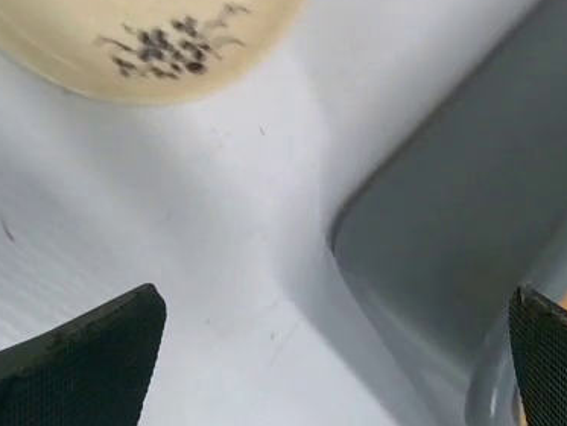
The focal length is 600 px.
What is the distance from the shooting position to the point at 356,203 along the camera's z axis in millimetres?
352

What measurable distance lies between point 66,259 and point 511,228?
0.643 ft

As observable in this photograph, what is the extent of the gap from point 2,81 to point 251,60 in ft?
0.310

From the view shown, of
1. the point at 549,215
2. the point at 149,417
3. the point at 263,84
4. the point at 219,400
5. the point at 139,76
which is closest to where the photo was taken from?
the point at 139,76

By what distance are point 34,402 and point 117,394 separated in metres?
0.031

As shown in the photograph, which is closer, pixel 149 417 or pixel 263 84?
pixel 263 84

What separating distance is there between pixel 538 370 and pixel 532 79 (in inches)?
10.09

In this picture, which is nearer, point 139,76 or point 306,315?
point 139,76

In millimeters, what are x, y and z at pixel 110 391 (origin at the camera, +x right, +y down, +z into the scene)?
(-34, 35, 121)

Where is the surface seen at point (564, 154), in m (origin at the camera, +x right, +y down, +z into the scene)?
(0.136, -0.028, 0.275)

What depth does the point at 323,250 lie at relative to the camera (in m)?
0.353

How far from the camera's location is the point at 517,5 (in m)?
0.378

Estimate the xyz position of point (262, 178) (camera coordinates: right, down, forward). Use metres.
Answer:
(-0.010, -0.017, 0.306)

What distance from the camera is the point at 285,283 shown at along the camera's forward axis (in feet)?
1.126

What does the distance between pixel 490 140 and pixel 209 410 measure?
0.219 m

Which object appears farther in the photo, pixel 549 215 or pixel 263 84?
pixel 263 84

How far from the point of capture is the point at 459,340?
25.5 centimetres

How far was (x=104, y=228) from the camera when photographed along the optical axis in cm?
26.5

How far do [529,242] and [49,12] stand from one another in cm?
21.0

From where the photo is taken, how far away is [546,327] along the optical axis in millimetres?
111

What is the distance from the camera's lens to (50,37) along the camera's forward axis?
217 millimetres

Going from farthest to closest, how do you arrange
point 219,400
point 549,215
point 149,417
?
1. point 219,400
2. point 149,417
3. point 549,215

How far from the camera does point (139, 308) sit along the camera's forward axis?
0.449ft
